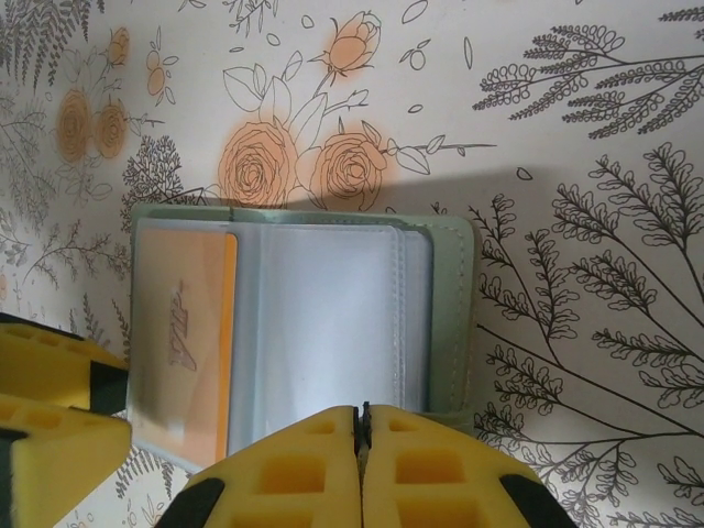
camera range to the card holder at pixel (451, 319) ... 11.4 centimeters
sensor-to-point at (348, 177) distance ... 13.4 centimeters
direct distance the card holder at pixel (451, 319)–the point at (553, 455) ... 4.0 centimeters
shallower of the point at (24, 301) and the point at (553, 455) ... the point at (553, 455)
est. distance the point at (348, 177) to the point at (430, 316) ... 5.0 centimeters
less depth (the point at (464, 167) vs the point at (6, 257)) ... the point at (464, 167)
